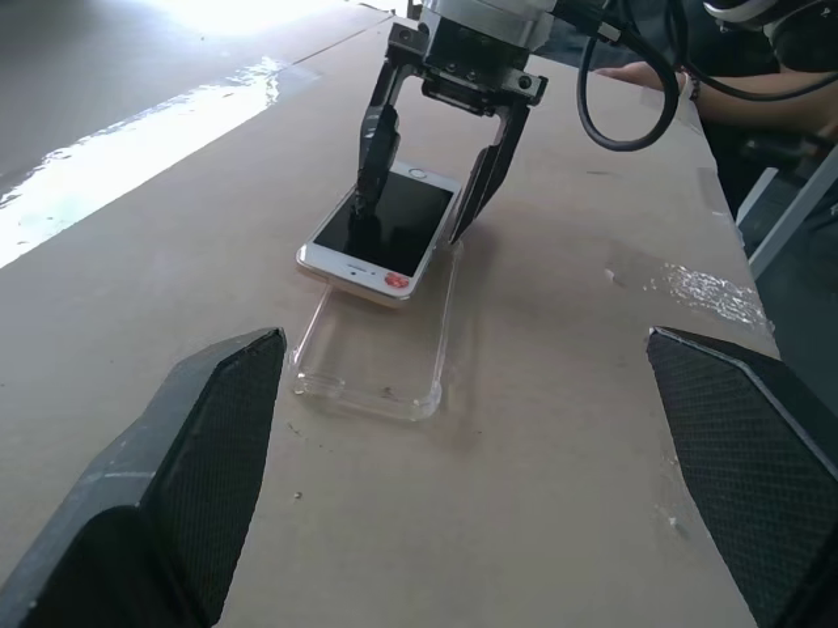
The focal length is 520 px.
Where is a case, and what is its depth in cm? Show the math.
Pixel: (368, 359)
Endpoints: (314, 314), (447, 334)
Size in pixels = √((447 - 314)² + (334 - 314)²) = 134 px
True size ≈ 6.0 cm
Depth = focal length · true size / size in pixels = 520 · 6.0 / 134 = 23.3 cm
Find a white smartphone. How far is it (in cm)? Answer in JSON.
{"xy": [376, 255], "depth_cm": 25.1}
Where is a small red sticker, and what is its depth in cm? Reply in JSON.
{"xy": [394, 280], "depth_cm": 24.0}
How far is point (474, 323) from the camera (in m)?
0.244
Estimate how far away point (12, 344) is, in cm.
18.6
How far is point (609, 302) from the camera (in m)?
0.280
